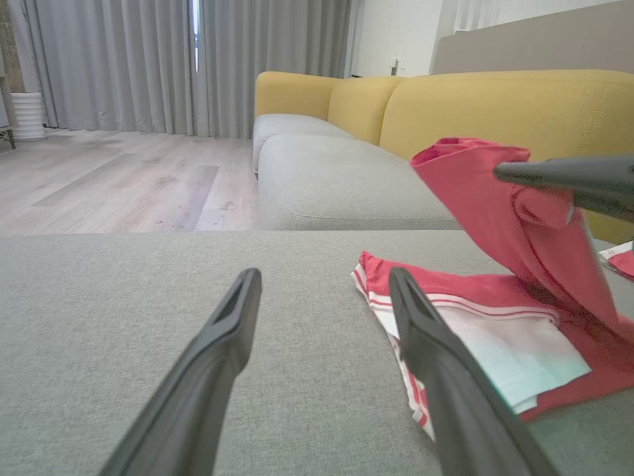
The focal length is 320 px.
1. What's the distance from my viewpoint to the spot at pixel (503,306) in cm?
26.7
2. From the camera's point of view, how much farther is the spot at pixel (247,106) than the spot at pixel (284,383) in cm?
320.7
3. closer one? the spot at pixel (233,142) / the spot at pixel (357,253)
spot at pixel (357,253)
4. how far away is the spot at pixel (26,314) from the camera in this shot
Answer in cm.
24.9
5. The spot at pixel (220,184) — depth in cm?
190.9
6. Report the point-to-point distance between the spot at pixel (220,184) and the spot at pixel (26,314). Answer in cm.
173.3
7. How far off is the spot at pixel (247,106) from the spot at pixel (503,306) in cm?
356.7
